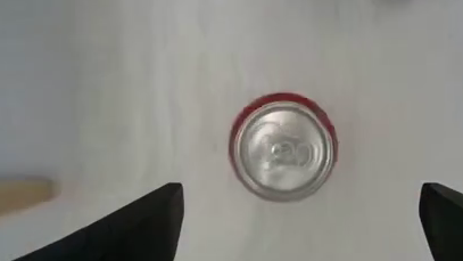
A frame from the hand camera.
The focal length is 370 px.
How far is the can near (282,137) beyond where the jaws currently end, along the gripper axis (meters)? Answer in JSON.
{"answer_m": 0.209}

